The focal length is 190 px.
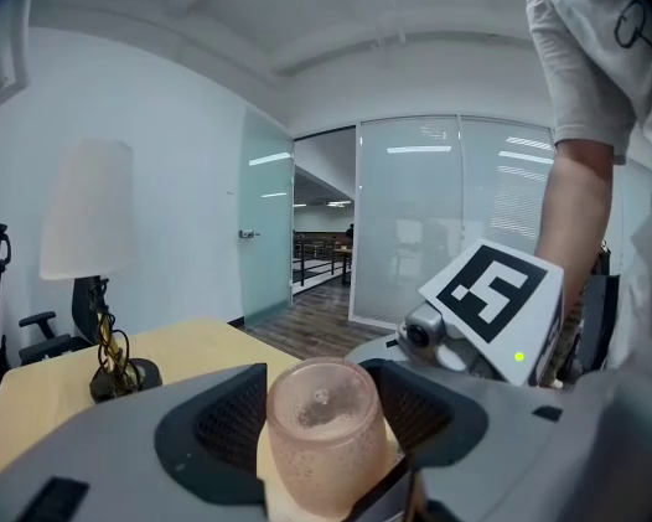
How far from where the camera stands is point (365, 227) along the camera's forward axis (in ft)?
6.698

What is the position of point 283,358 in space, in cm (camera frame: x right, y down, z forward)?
(-9.0, 20.6, 35.8)

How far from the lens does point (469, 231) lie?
1573 millimetres

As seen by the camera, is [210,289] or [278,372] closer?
[278,372]

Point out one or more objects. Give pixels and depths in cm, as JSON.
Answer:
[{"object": "cup", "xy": [327, 435], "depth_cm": 6.3}]

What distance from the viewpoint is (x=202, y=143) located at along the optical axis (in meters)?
1.295

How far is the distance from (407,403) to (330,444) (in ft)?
0.125

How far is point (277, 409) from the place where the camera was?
71mm

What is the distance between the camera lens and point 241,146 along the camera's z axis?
165.7 cm

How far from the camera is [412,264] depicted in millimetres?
1853

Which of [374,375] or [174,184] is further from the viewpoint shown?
[174,184]

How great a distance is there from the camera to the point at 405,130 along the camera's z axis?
1736 mm

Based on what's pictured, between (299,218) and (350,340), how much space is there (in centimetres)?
306.3

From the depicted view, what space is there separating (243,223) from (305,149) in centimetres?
171.6

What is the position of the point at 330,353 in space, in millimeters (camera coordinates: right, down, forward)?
(42, 830, 1552)

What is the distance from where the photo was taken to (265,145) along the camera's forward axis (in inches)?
76.69

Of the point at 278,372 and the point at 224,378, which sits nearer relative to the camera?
the point at 224,378

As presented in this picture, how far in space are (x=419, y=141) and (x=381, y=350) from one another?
2.244 metres
